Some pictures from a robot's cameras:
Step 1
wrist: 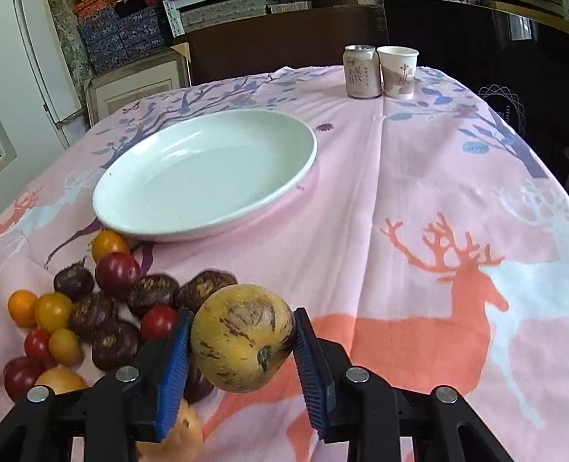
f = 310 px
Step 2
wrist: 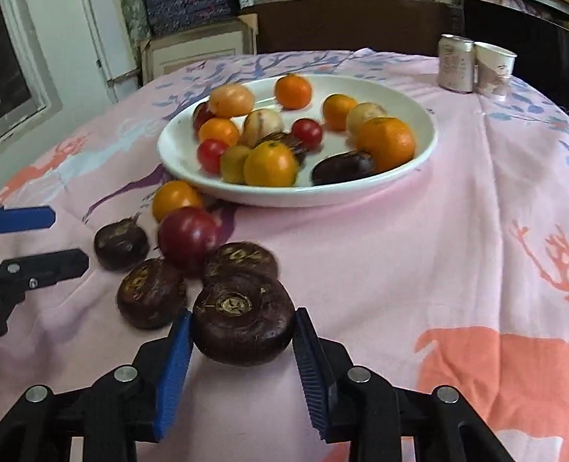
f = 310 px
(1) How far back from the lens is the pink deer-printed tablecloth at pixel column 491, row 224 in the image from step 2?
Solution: 0.183 m
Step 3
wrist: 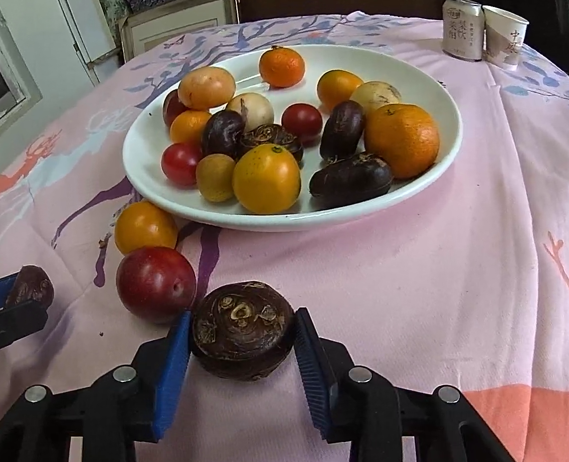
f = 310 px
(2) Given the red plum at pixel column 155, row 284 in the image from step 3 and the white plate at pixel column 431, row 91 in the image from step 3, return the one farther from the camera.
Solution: the white plate
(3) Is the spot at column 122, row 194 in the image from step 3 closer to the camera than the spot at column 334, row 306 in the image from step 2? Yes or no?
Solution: no
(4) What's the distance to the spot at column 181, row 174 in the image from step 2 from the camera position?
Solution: 0.203 m
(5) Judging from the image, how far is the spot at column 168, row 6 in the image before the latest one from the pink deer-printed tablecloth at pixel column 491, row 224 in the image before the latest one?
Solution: 1.734 m
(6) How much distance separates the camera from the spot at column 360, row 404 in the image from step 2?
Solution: 0.068 m
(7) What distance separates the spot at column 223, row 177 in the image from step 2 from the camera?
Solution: 0.223 m
